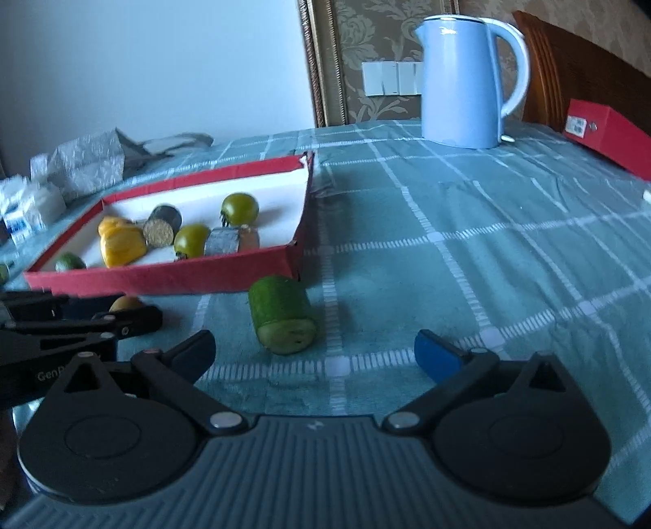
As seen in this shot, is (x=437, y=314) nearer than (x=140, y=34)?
Yes

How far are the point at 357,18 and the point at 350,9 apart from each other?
29 millimetres

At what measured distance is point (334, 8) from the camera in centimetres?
52.8

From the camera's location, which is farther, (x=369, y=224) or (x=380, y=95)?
(x=380, y=95)

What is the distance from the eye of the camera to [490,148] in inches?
16.76

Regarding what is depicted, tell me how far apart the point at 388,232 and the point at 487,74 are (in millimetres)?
368

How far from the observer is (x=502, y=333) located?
0.484 feet

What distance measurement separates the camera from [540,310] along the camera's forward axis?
15.3 centimetres

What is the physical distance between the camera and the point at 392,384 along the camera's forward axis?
0.446ft

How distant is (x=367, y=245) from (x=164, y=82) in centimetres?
76.6

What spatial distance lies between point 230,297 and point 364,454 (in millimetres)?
171

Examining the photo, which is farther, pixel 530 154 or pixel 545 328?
pixel 530 154

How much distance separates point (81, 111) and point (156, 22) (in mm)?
367

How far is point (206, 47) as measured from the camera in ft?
1.968

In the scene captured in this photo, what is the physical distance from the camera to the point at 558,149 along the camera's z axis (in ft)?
1.380

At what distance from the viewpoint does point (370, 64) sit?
0.610 metres

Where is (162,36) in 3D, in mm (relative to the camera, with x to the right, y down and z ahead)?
(-408, -595, 566)

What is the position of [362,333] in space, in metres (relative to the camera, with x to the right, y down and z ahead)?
(0.026, 0.041, 0.167)

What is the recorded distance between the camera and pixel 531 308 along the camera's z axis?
156 millimetres

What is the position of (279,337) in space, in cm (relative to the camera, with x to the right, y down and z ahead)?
(-1.8, 3.9, 14.8)

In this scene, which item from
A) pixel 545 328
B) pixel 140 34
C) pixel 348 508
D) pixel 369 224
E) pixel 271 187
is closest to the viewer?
pixel 348 508

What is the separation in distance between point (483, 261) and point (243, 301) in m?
0.175

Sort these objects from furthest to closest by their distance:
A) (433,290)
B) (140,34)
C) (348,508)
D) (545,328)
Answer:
1. (140,34)
2. (433,290)
3. (545,328)
4. (348,508)
